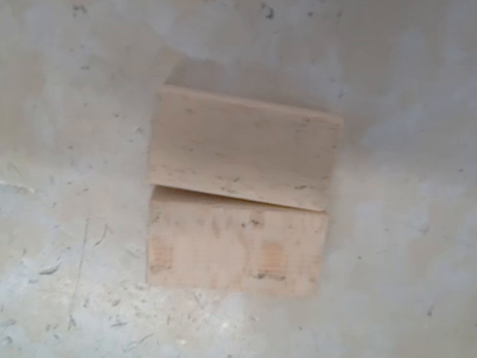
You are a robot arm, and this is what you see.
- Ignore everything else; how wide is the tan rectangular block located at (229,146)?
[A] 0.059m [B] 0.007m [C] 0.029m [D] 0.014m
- C
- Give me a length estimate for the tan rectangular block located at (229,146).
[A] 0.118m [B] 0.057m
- B
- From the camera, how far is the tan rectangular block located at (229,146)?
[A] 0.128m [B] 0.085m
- A
